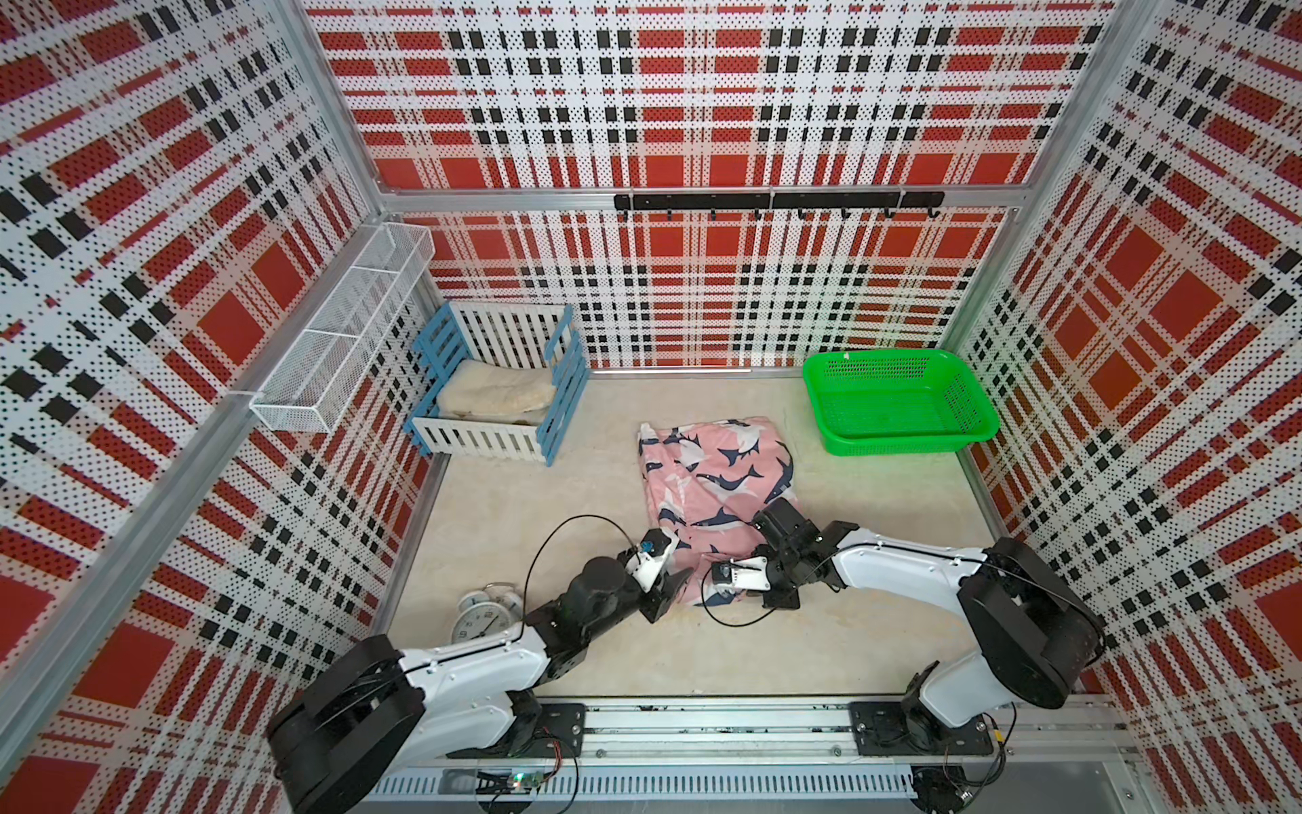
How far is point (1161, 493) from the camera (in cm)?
69.1
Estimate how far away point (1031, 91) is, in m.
0.797
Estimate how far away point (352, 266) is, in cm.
80.5
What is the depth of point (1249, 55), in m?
0.580
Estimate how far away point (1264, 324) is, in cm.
56.8
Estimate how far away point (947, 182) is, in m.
0.914
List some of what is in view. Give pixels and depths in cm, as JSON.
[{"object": "pink shark print shorts", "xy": [706, 484], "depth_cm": 103.2}, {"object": "aluminium base rail", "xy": [595, 756], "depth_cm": 73.1}, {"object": "white twin bell alarm clock", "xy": [487, 612], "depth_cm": 83.2}, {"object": "green plastic basket", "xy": [879, 403], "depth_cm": 118.3}, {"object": "beige folded towel", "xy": [472, 389], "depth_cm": 114.0}, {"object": "white wire mesh shelf", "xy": [314, 379], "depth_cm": 70.5}]
